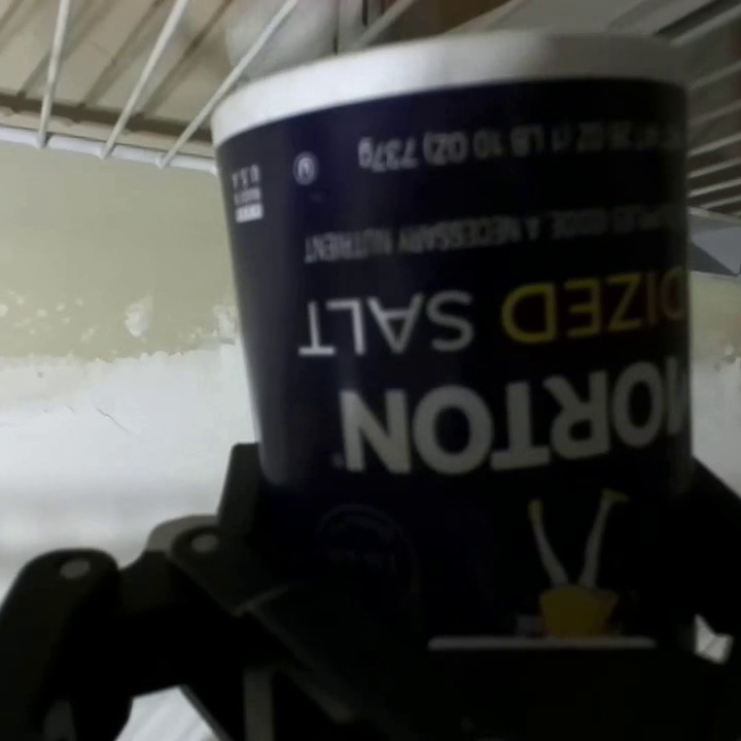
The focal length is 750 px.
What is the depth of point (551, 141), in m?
0.102
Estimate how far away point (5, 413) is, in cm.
34.1
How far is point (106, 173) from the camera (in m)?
0.352
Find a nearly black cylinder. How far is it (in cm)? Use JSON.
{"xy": [452, 168], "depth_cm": 10.2}
